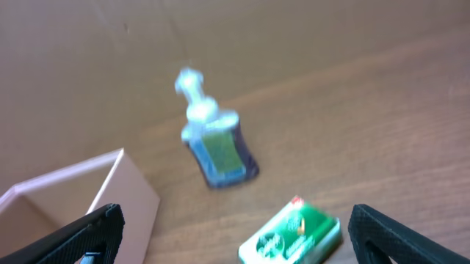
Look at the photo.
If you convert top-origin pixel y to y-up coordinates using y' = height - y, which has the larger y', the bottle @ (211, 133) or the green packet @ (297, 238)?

the bottle

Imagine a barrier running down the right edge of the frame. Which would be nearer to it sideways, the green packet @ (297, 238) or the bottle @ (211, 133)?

the green packet

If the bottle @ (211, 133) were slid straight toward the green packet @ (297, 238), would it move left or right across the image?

right

